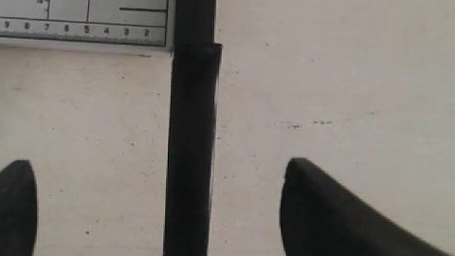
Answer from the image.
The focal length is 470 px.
Operator: Based on this wrist cam shot, is the blade handle at <191, 173> left of where the TCP is now? Answer yes or no.
Robot: no
